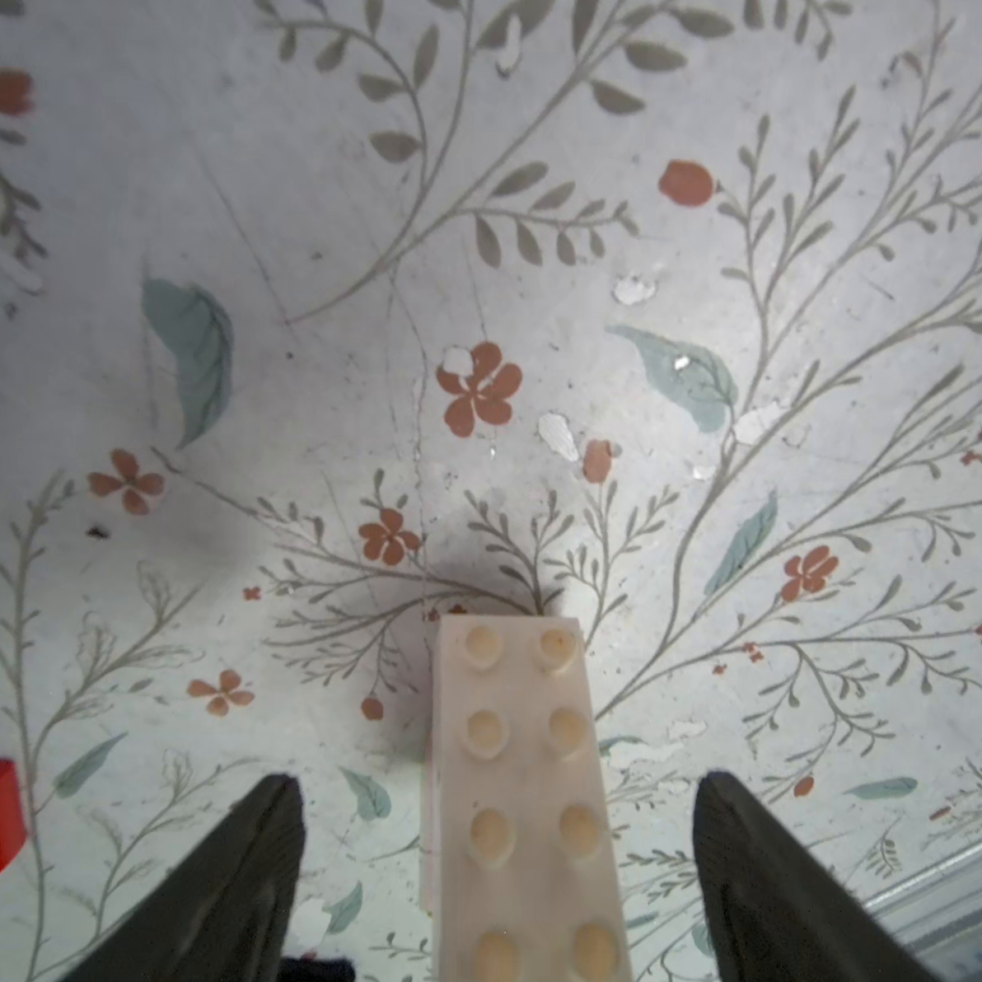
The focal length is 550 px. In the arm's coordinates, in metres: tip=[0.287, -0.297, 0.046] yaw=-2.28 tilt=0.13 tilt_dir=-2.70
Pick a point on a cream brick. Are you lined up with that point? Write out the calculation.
Cream brick: pixel (520, 796)
Going straight down, the gripper lands at: (514, 804)
Error right in the picture ≈ 0.002 m
Error up in the picture ≈ -0.004 m
Picture right, in the arm's axes = (cos(yaw), sin(yaw)) = (cos(-2.28), sin(-2.28)) = (-0.651, -0.759)
Picture up, in the arm's axes = (-sin(yaw), cos(yaw)) = (0.759, -0.651)
Move = error right * picture right + error up * picture up = 0.002 * (-0.651, -0.759) + (-0.004) * (0.759, -0.651) = (-0.004, 0.001) m
New position = tip + move = (0.287, -0.297) + (-0.004, 0.001) = (0.283, -0.296) m
Length of the move = sqrt((-0.004)^2 + 0.001^2) = 0.004 m
Lined up (within 0.02 m)? 0.004 < 0.02, so yes
